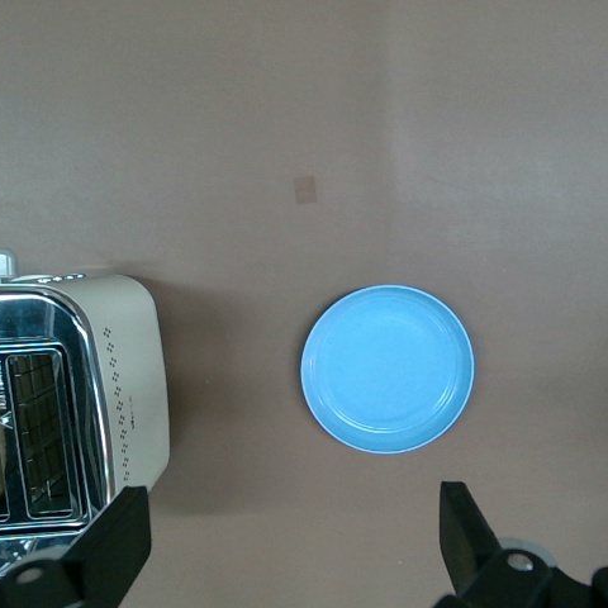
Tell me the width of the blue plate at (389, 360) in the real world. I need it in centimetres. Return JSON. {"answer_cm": 19.7}
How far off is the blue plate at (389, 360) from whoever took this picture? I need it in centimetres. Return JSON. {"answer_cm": 57.6}
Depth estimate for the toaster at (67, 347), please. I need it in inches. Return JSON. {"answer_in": 15.3}
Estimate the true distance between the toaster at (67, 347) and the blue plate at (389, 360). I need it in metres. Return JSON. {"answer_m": 0.337}
